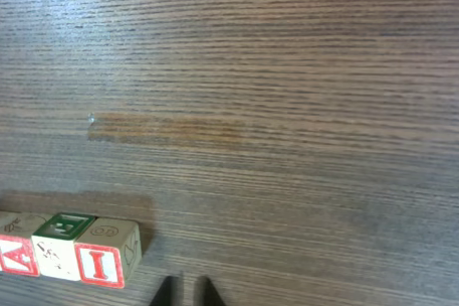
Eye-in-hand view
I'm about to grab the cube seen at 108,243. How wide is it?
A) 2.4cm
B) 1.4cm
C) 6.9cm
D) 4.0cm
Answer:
D) 4.0cm
